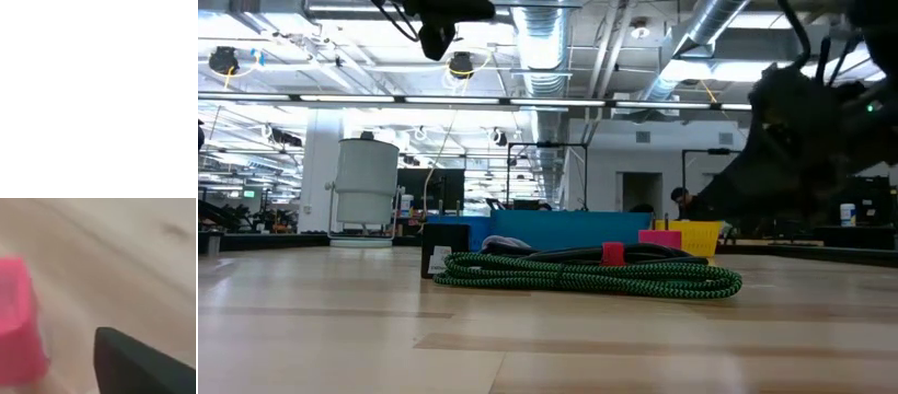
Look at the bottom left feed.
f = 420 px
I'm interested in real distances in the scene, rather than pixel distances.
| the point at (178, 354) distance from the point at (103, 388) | 69 millimeters. |
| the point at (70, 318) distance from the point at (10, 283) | 41 millimeters. |
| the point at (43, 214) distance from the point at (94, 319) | 73 millimeters. |
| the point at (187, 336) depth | 172 millimeters. |
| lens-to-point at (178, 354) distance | 168 millimeters. |
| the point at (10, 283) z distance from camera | 149 millimeters. |
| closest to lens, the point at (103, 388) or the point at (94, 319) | The point at (103, 388). |
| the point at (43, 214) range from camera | 222 millimeters. |
